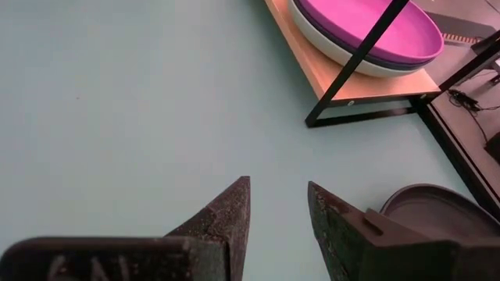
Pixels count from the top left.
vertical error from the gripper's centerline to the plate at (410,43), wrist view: 61 mm up
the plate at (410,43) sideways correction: 186 mm right
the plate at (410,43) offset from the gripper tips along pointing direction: 238 mm
